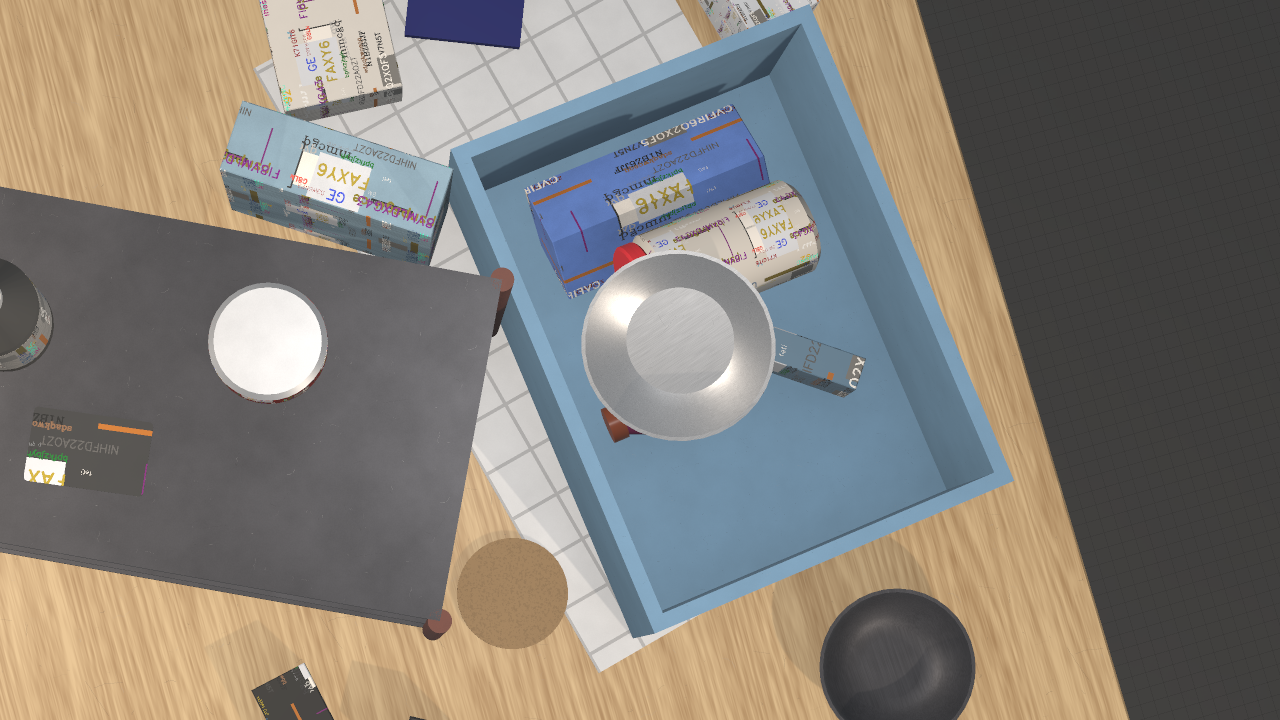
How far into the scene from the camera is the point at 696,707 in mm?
2744

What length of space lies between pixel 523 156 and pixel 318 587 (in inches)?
17.22

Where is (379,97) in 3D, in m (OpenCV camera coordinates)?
(-0.213, -0.214, 2.732)

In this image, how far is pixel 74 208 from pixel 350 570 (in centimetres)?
33.0

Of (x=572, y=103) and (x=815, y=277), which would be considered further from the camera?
(x=815, y=277)

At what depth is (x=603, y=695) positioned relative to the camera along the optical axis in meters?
2.739

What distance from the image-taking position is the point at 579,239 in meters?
2.680

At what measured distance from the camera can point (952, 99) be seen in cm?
357.5

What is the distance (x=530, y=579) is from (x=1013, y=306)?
0.981 m

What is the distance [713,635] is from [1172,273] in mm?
1019

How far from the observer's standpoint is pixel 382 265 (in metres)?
2.436

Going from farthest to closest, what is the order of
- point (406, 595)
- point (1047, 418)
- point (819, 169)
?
1. point (1047, 418)
2. point (819, 169)
3. point (406, 595)

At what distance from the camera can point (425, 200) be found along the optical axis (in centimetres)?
255.1

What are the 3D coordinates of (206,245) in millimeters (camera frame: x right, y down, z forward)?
(-315, -83, 2428)

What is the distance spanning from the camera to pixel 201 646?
271.8cm

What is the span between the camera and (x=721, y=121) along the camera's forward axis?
2725 millimetres

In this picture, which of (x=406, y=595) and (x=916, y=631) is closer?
(x=406, y=595)

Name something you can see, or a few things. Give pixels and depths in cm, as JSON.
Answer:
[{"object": "coaster", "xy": [512, 593], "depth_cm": 273.7}, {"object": "box", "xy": [641, 193], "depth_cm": 268.9}]
